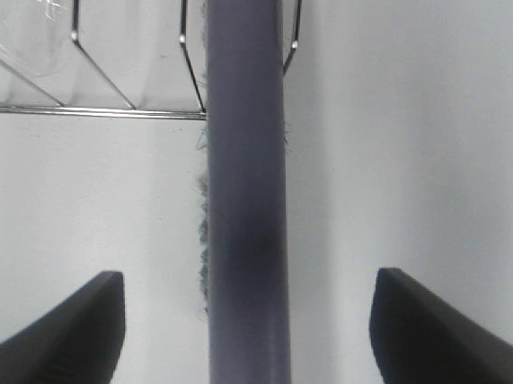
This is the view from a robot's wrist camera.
How much further along its pointing direction must the tool tip go to reach the level of the brush handle at (250, 357)? [inches] Use a full sentence.
=> Ignoring sideways offset, the brush handle at (250, 357) is ahead of the fingertips along the approach axis by 1.1 inches.
Teleop check: in the wrist view, should I jog up or down to line up with the brush handle at (250, 357), and how far? [inches] Use a full sentence.
=> Relative to where the jaws point in the wrist view, the brush handle at (250, 357) is 1.7 inches down.
